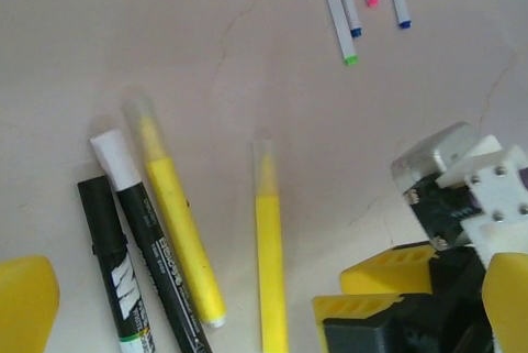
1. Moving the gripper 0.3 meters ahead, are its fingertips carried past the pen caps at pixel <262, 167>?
yes
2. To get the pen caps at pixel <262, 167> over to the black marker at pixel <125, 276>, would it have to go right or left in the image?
left
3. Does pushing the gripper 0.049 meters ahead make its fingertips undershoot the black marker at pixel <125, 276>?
yes
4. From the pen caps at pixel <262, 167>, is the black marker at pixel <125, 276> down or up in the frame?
down
